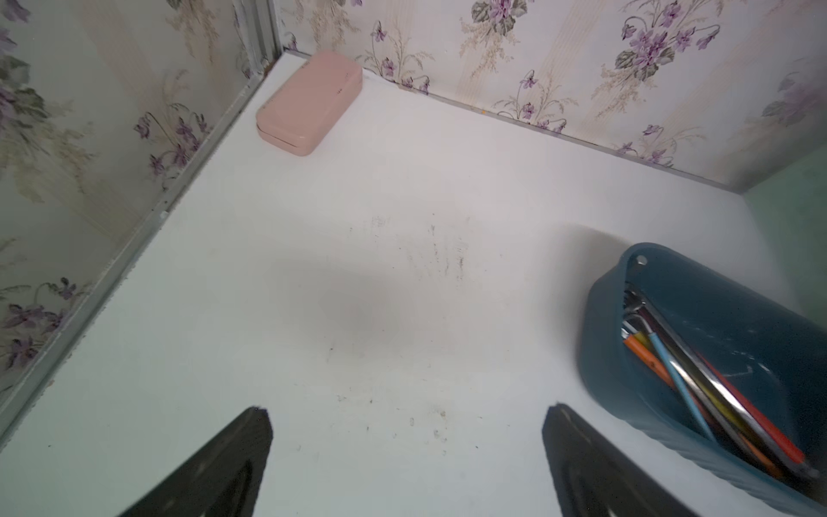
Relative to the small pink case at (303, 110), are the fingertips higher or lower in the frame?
lower

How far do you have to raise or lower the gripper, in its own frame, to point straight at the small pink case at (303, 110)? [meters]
up 0.076

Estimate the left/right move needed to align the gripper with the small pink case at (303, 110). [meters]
left 0.125

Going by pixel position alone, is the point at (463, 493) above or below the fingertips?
below

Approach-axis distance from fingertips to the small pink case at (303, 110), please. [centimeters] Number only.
31.7

